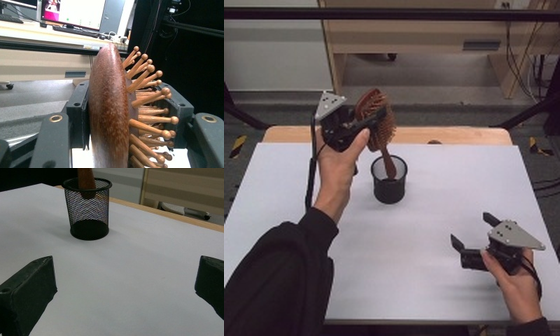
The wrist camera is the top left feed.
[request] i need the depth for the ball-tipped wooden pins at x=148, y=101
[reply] 9.1 cm
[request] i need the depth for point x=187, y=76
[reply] 124.9 cm
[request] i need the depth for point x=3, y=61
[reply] 108.7 cm
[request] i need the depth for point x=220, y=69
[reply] 104.5 cm
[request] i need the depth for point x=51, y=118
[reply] 7.3 cm
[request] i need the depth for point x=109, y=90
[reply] 7.2 cm
